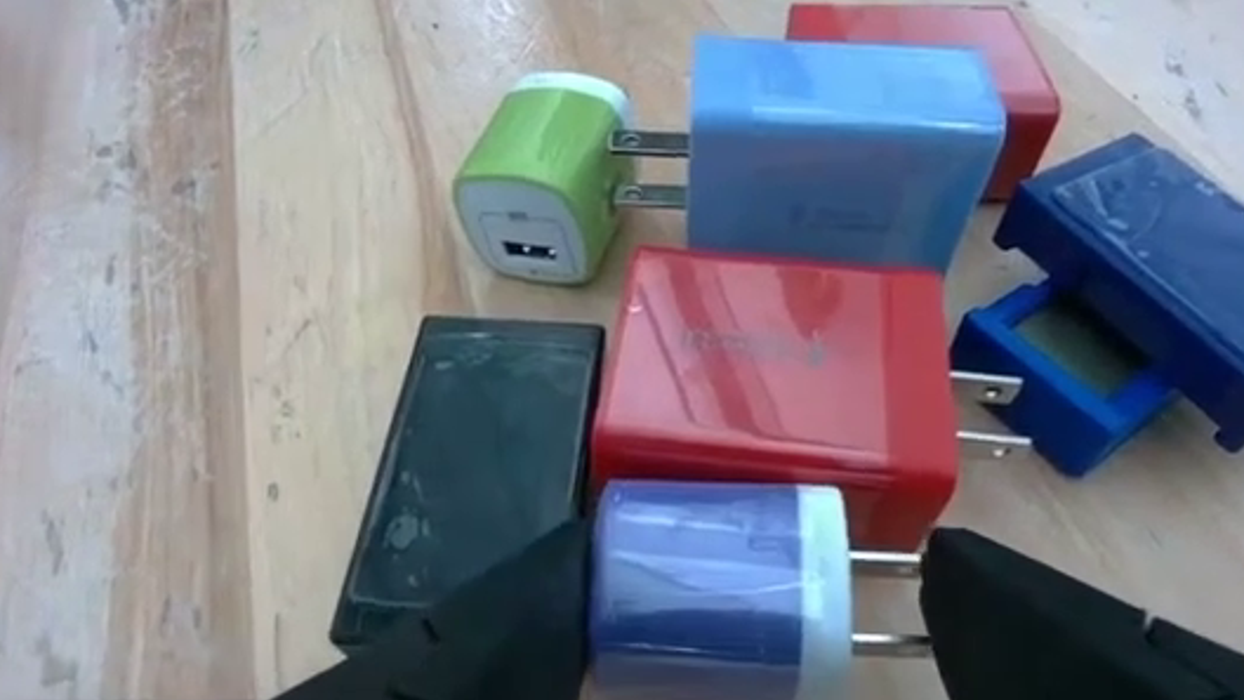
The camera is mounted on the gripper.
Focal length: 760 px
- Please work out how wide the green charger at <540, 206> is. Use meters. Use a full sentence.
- The green charger at <540, 206> measures 0.031 meters across.
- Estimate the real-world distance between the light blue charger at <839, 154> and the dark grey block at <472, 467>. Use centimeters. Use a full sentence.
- Measured in 3D, the distance from the light blue charger at <839, 154> to the dark grey block at <472, 467> is 8.4 centimeters.
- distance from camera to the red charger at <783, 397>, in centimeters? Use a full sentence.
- The red charger at <783, 397> is at a depth of 12.1 centimeters.
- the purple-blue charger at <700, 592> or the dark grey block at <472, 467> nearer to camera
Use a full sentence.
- Measured from the camera, the closer of the purple-blue charger at <700, 592> and the dark grey block at <472, 467> is the purple-blue charger.
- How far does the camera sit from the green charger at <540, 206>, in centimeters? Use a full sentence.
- The green charger at <540, 206> sits 14.8 centimeters from the camera.
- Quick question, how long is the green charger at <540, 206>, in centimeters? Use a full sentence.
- At its longest, the green charger at <540, 206> measures roughly 4.5 centimeters.
